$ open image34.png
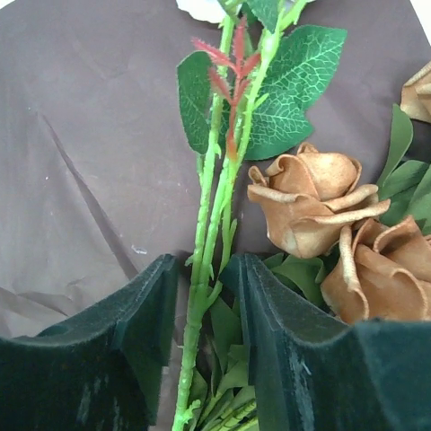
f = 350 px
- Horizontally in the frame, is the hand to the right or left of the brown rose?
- left
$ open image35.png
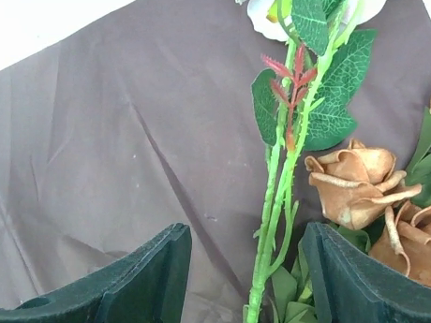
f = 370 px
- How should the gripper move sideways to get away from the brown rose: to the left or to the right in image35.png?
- left
